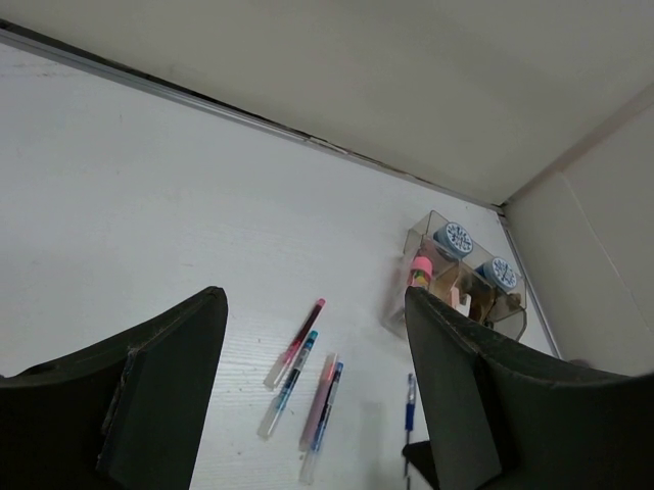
1. Sideways adjustment for the pen at (273, 413)? [m] Return JSON. Use signs: + is right.
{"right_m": -0.056}
2. what's the forward distance to the pen at (273, 413) from the fingertips along the tool axis
[m] Return JSON.
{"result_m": 0.054}
